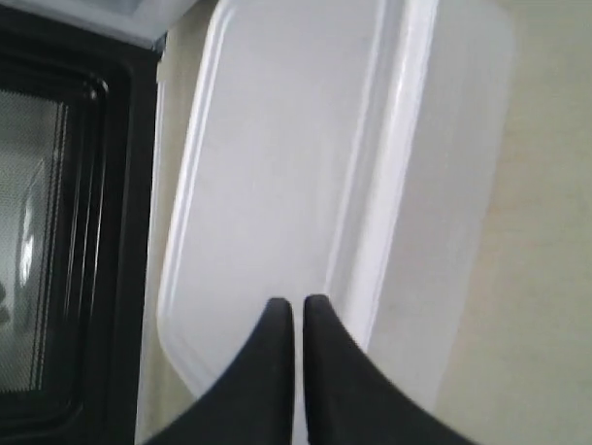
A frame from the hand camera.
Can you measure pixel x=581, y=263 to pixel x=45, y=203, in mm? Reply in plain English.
Taking depth into account, pixel x=581, y=263 and pixel x=45, y=203 are 337 millimeters apart.

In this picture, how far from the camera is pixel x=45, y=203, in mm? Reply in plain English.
Measured from the camera, pixel x=45, y=203 is 350 millimeters away.

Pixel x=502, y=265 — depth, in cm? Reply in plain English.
Pixel x=502, y=265 sits 17.4 centimeters from the camera.

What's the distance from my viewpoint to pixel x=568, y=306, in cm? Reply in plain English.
Looking through the camera, pixel x=568, y=306 is about 15.5 centimeters away.

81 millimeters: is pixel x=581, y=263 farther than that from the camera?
yes

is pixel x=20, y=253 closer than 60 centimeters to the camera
yes

